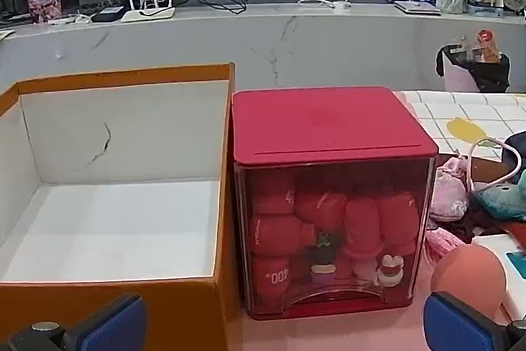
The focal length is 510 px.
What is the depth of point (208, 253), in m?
0.370
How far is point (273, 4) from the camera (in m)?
1.808
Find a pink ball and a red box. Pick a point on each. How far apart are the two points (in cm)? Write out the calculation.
Pink ball: at (471, 272), depth ≈ 29.2 cm
Red box: at (336, 169), depth ≈ 28.5 cm
Offset in the image plane ≈ 10.6 cm
Depth offset = 29.2 - 28.5 = 0.7 cm
Distance = √(offset in the image plane² + depth offset²) = √(10.6² + 0.7²) = 10.6 cm
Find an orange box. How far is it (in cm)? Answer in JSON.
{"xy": [84, 190], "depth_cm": 45.4}
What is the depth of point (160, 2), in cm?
180.9
